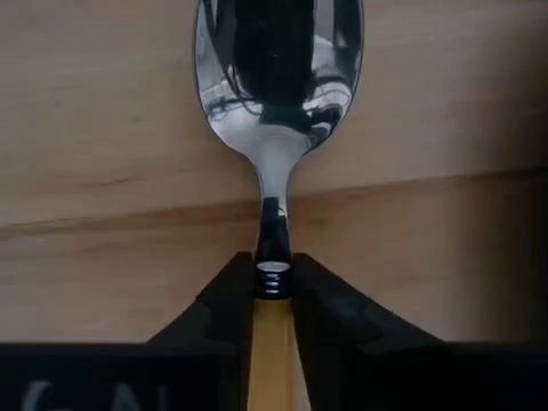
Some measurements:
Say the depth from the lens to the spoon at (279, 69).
9 centimeters
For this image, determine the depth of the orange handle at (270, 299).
10 centimeters
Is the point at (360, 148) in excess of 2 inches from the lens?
yes
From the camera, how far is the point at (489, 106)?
12 centimeters
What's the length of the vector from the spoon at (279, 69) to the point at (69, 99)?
6 centimeters
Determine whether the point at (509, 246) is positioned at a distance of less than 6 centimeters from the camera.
no
